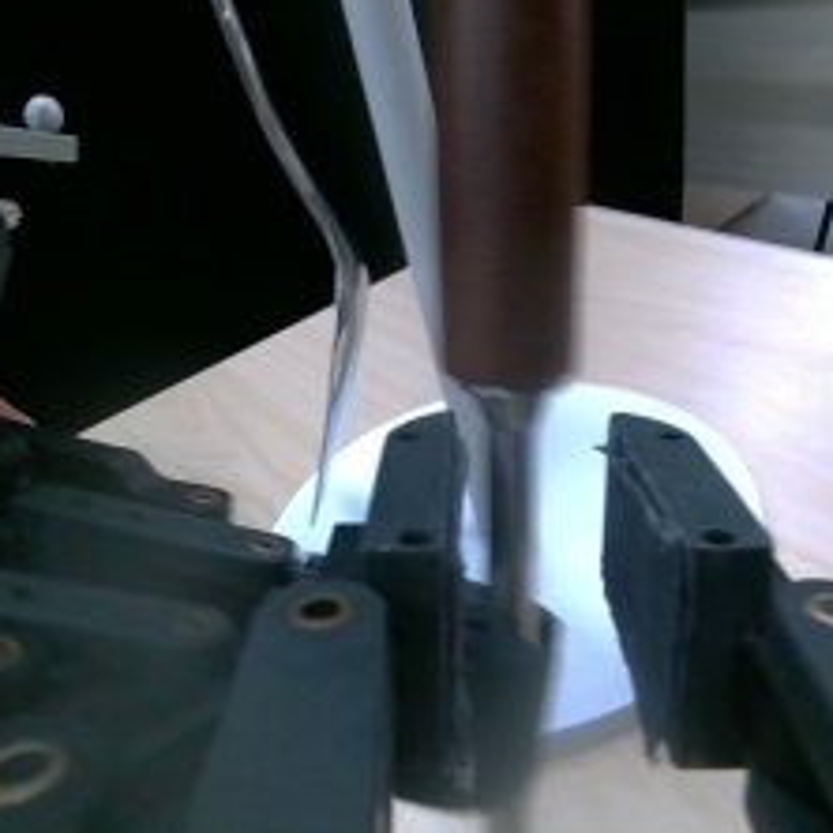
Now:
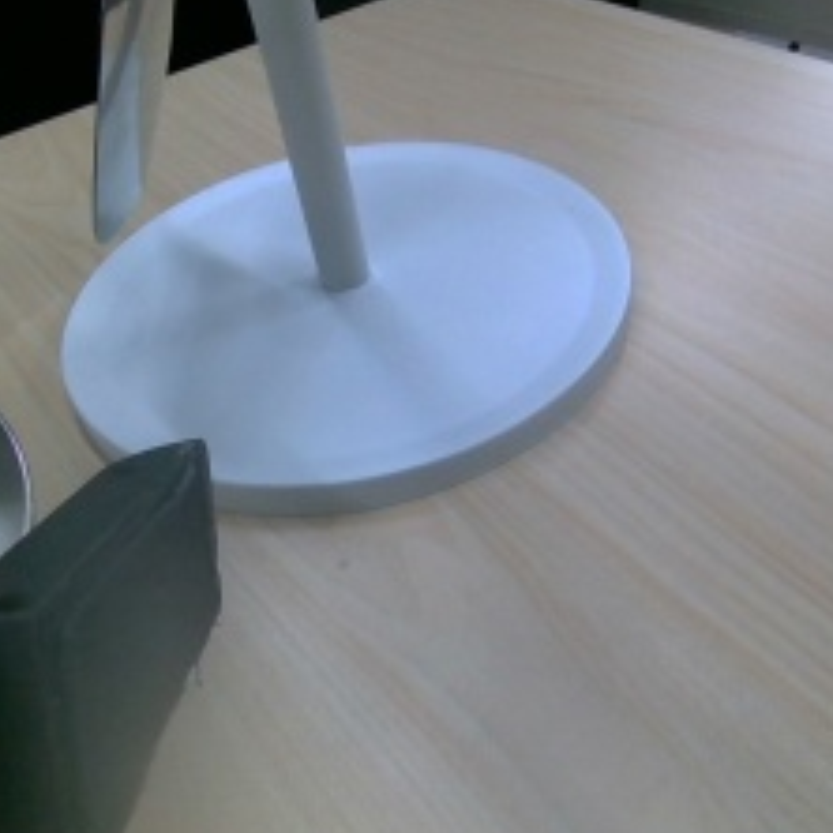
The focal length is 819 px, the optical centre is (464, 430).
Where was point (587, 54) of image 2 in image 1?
[669, 279]
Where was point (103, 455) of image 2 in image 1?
hidden
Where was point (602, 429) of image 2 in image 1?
hidden
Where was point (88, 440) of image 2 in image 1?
hidden
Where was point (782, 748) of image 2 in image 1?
out of view
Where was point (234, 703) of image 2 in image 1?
out of view
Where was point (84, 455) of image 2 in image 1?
hidden
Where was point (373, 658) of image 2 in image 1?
out of view
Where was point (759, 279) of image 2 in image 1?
out of view
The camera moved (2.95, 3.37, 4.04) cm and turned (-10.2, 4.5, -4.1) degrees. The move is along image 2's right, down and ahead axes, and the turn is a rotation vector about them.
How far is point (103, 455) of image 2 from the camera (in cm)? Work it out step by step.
Match in image 1: hidden, so can't triangulate
Depth: about 26.1 cm
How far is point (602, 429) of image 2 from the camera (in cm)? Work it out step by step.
Match in image 1: hidden, so can't triangulate
Depth: about 25.0 cm
